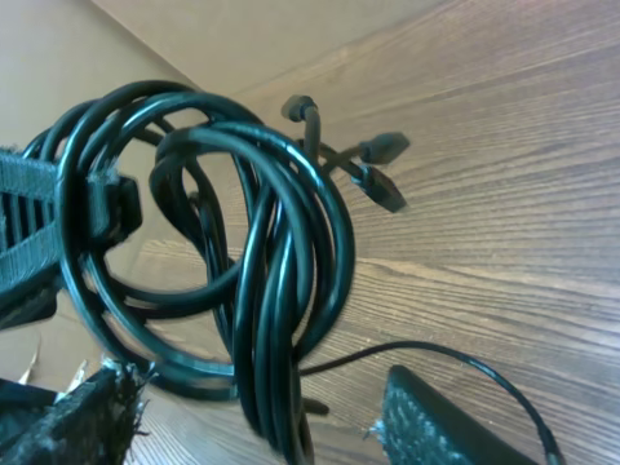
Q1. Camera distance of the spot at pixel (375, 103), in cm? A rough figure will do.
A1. 58 cm.

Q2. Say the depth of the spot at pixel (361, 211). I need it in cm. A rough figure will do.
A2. 51 cm.

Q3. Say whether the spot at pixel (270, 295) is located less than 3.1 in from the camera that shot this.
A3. No.

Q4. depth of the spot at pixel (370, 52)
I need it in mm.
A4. 647 mm.

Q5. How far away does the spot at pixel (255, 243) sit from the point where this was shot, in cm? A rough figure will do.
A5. 10 cm.

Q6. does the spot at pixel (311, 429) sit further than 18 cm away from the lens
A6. Yes.

